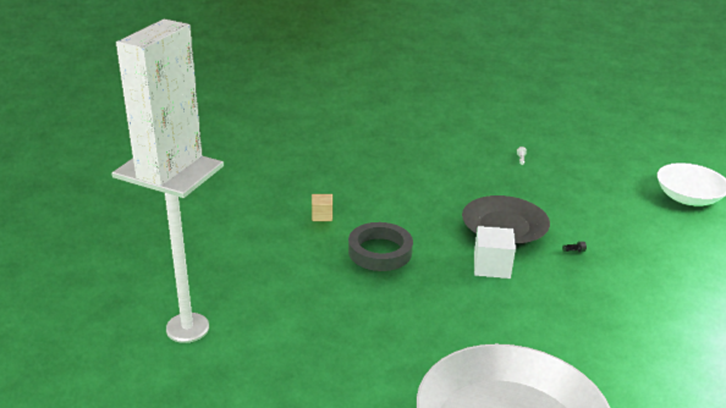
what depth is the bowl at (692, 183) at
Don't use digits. one hundred fifty-four centimetres
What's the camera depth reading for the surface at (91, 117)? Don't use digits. one hundred seventy-two centimetres
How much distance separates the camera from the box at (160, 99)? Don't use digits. ninety-two centimetres
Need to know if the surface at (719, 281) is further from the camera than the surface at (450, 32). nope
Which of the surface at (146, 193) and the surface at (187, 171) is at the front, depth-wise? the surface at (187, 171)
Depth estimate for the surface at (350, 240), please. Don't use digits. one hundred thirty-two centimetres
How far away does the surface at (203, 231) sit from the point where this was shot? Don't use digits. one hundred thirty-seven centimetres
